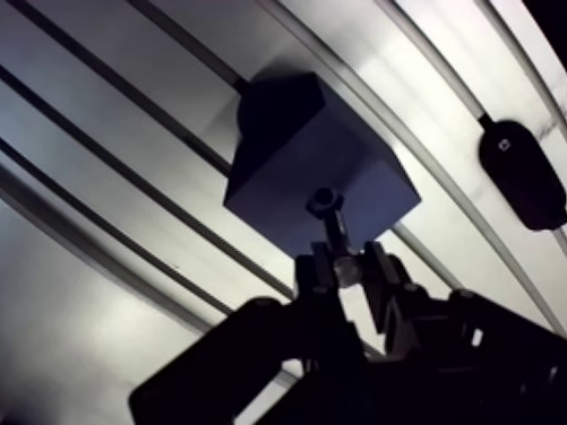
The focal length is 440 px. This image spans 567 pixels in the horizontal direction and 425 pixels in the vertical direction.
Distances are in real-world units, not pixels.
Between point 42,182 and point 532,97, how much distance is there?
1.191 feet

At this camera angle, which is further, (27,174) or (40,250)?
(40,250)

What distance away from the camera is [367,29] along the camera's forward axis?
242mm

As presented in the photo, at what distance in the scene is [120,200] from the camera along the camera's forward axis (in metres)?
0.300

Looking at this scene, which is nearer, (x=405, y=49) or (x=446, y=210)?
(x=405, y=49)

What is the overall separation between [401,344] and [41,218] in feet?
0.943

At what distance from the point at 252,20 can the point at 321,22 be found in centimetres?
4.1

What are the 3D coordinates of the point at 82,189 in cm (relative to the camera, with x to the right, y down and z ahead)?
(-14.8, -1.7, 29.5)

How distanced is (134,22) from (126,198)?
0.126 m

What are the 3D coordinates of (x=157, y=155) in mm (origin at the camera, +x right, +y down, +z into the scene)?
(-84, -39, 283)

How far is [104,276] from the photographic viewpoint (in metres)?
0.322

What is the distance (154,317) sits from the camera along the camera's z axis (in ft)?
1.134

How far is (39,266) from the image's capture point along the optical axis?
31.7cm

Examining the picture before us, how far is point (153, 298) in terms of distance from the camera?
34.0 cm

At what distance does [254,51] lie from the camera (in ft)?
0.816

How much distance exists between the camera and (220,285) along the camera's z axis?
0.340 meters

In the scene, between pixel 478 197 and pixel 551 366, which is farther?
pixel 478 197
